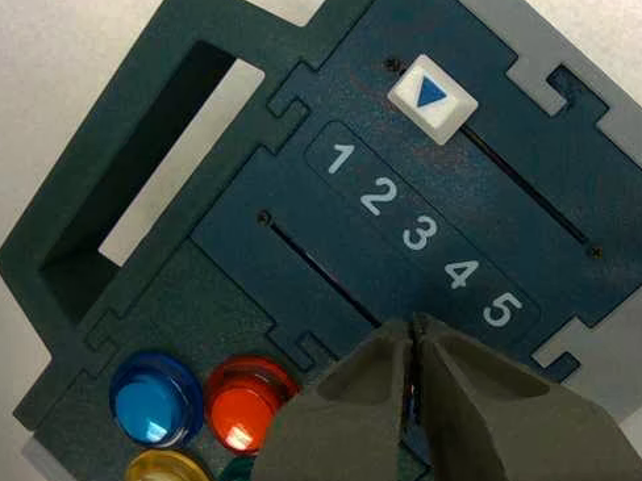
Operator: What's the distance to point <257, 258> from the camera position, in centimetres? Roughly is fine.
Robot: 17 cm
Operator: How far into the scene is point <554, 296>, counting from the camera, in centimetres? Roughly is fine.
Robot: 14 cm
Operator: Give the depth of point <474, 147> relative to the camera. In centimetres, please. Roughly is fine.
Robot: 14 cm
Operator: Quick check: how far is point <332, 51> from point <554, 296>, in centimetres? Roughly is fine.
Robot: 9 cm
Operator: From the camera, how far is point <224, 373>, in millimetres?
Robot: 173 mm
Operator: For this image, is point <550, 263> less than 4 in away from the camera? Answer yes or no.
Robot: No
